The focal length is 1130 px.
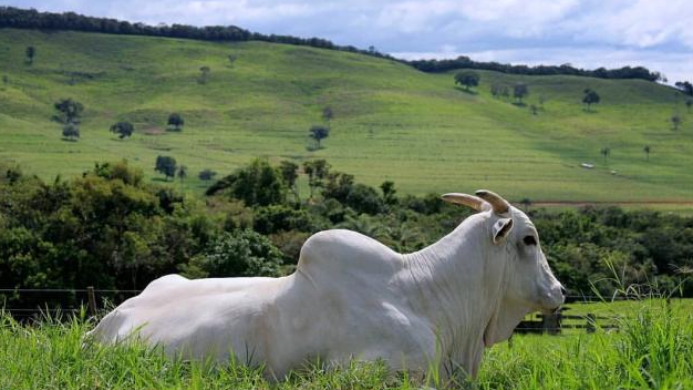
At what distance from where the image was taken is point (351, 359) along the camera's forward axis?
291 inches

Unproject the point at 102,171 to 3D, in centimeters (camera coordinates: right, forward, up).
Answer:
(-1014, 4692, 99)

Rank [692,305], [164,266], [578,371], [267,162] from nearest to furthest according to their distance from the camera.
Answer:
[578,371] < [692,305] < [164,266] < [267,162]

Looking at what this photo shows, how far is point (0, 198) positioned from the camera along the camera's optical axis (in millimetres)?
46639

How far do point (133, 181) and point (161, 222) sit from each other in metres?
3.44

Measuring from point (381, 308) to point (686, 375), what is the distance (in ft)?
9.32

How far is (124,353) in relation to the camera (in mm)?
7074

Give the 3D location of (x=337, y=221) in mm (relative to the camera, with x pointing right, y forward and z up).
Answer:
(-478, 57311, -1321)

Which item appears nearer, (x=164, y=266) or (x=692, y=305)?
(x=692, y=305)

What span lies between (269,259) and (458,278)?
3199 centimetres

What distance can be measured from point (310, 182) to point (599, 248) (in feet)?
101

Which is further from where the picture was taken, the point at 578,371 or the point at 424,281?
the point at 424,281

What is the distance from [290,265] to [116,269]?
6588mm

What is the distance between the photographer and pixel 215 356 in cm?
794

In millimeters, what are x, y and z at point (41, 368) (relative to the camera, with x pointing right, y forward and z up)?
(-1822, 6746, -1035)

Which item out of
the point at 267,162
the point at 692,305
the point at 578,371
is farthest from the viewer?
the point at 267,162

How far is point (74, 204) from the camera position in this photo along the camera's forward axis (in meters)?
42.8

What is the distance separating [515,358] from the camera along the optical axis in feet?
28.4

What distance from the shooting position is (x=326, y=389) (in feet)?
20.8

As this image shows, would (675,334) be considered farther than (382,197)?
No

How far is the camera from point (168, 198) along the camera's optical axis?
171 feet

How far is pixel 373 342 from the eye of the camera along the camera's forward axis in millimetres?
7783

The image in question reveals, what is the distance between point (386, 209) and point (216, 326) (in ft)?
178
